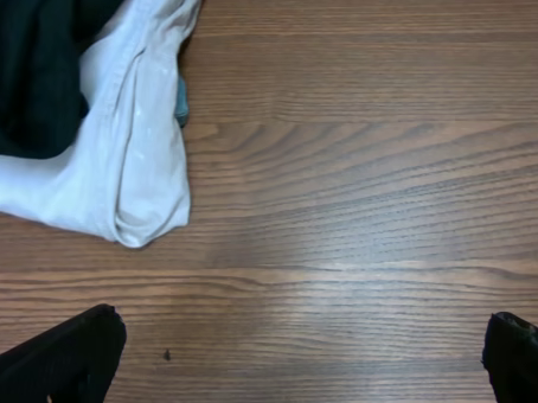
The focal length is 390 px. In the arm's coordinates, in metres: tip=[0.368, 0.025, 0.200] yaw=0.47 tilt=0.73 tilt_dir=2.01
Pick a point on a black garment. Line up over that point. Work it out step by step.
Black garment: pixel (10, 24)
Where the gripper would land: (296, 308)
Offset right in the picture ≈ -0.169 m
Offset up in the picture ≈ 0.159 m
Picture right, in the arm's axes = (cos(yaw), sin(yaw)) = (cos(0.47), sin(0.47)) = (0.892, 0.453)
Picture up, in the arm's axes = (-sin(yaw), cos(yaw)) = (-0.453, 0.892)
Move = offset right · picture right + offset up · picture up = -0.169 · (0.892, 0.453) + 0.159 · (-0.453, 0.892) = (-0.223, 0.065) m
Goal = tip + move = (0.368, 0.025) + (-0.223, 0.065) = (0.145, 0.090) m
Length of the move = √((-0.223)² + 0.065²) = 0.232 m
Lined up before the move (within 0.02 m)? 0.232 ≥ 0.02, so no
